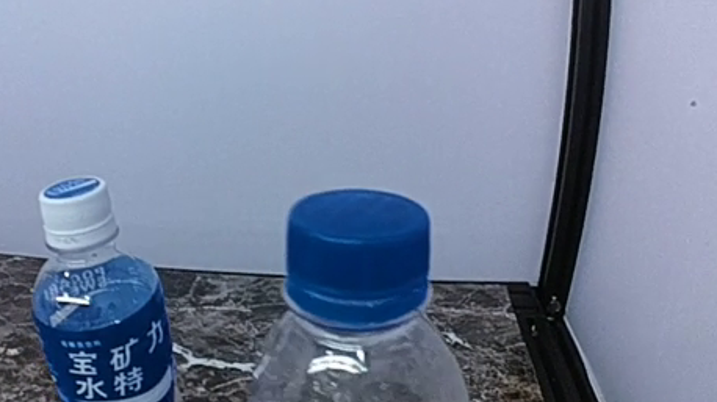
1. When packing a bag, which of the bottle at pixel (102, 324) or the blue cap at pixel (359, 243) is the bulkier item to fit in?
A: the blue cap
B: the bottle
B
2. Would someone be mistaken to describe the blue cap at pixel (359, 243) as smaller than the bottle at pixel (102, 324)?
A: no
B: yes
A
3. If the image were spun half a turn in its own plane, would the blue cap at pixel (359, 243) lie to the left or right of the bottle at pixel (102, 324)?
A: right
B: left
B
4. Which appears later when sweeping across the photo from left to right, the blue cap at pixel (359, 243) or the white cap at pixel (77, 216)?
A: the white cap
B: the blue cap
B
